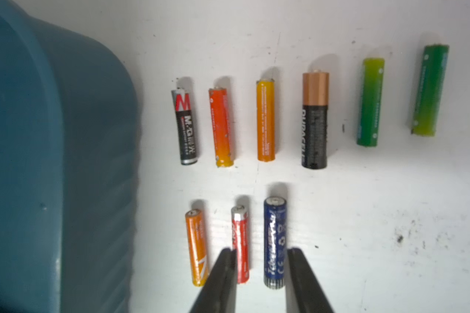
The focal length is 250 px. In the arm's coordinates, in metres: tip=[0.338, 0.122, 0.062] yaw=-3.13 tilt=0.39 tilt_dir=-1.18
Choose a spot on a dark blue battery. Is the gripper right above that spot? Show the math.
Dark blue battery: pixel (275, 204)
Where the gripper would land: (267, 208)
Gap right in the image: about 0.005 m
Gap up in the image: about 0.002 m
Image right, in the arm's axes = (cos(yaw), sin(yaw)) = (cos(-3.13), sin(-3.13)) = (-1.000, -0.012)
Image up, in the arm's axes = (-sin(yaw), cos(yaw)) = (0.012, -1.000)
Move = gap right * image right + gap up * image up = 0.005 * (-1.000, -0.012) + 0.002 * (0.012, -1.000) = (-0.005, -0.002) m
Goal = tip + move = (0.338, 0.122) + (-0.005, -0.002) = (0.333, 0.120) m
Length of the move = sqrt((-0.005)^2 + (-0.002)^2) = 0.005 m
Lined up (within 0.02 m)? 0.005 < 0.02, so yes
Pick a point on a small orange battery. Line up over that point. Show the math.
Small orange battery: pixel (218, 93)
Where the gripper would land: (267, 208)
Gap right in the image: about -0.027 m
Gap up in the image: about 0.060 m
Image right, in the arm's axes = (cos(yaw), sin(yaw)) = (cos(-3.13), sin(-3.13)) = (-1.000, -0.012)
Image up, in the arm's axes = (-sin(yaw), cos(yaw)) = (0.012, -1.000)
Move = gap right * image right + gap up * image up = -0.027 * (-1.000, -0.012) + 0.060 * (0.012, -1.000) = (0.028, -0.060) m
Goal = tip + move = (0.338, 0.122) + (0.028, -0.060) = (0.366, 0.062) m
Length of the move = sqrt(0.028^2 + (-0.060)^2) = 0.066 m
Lined up already (within 0.02 m)? 0.066 >= 0.02, so no
